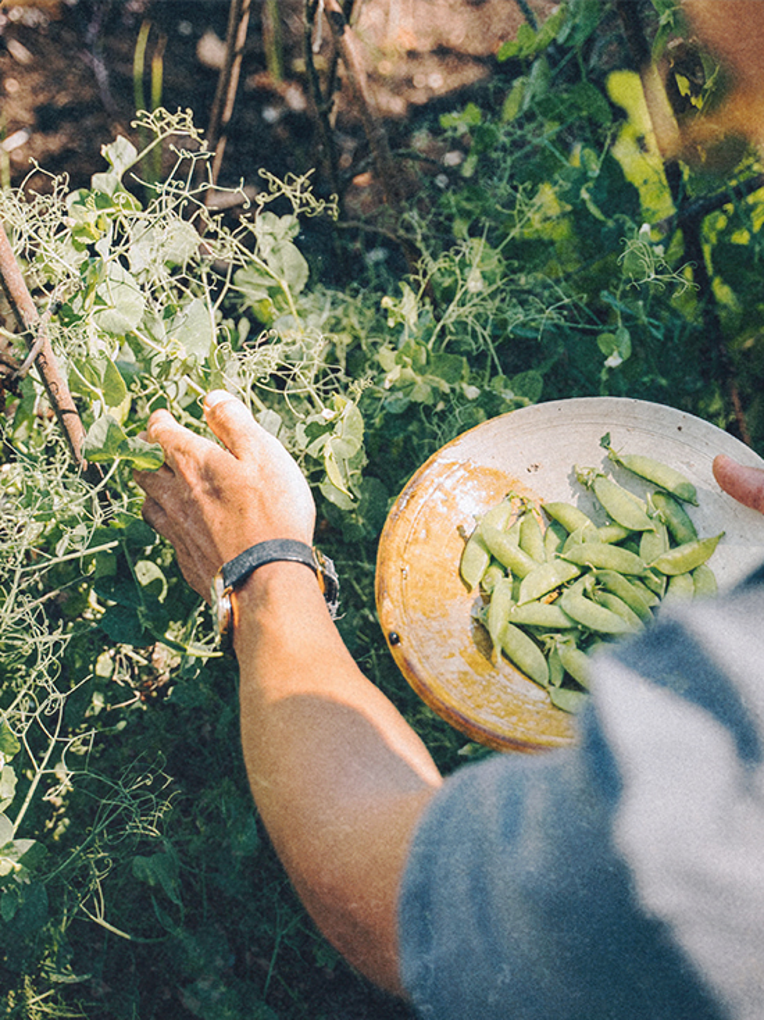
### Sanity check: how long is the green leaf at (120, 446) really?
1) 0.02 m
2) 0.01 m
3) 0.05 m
3)

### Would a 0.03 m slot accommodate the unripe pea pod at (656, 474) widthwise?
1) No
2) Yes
2)

